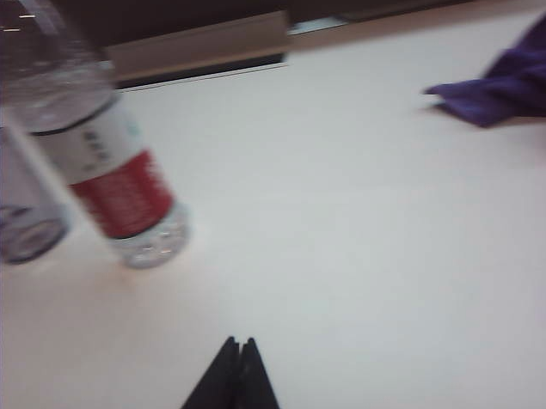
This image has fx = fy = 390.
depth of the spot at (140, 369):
0.24 metres
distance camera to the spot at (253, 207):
0.34 metres
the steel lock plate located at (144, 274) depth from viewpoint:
steel lock plate not visible
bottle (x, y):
(101, 161)
